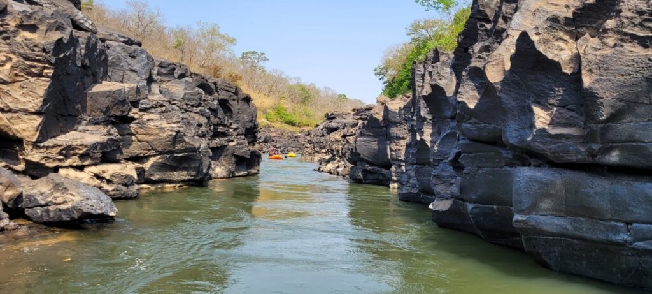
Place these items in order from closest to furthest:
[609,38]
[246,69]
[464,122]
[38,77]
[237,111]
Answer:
[609,38], [464,122], [38,77], [237,111], [246,69]

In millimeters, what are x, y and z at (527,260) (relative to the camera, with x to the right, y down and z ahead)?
(2804, 1577, 7242)

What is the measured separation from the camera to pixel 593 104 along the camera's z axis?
558 cm

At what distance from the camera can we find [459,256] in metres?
7.84

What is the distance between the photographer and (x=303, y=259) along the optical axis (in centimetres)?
770

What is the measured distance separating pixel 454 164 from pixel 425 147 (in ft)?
11.4

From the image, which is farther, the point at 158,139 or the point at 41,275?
the point at 158,139

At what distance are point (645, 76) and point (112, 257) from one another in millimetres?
6848

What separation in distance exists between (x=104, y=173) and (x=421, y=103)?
8014 mm

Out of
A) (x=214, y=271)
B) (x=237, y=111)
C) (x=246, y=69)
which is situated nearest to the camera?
(x=214, y=271)

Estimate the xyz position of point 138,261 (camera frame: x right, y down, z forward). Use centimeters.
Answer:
(-257, 156, 714)

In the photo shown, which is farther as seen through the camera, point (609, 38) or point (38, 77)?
point (38, 77)

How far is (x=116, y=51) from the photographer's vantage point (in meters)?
15.3

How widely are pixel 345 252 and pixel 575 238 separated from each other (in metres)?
3.55

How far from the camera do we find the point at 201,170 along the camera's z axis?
16.2 m

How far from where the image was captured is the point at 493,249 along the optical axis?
807 cm

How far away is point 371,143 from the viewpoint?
66.5 feet

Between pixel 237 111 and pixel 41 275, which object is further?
pixel 237 111

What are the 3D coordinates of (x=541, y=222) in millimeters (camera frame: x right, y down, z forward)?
(2562, 901, 6188)

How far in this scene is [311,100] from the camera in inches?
3009

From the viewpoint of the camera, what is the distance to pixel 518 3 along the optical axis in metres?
7.28

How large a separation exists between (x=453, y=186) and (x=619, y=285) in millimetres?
4212

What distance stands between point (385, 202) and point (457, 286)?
8.56 metres
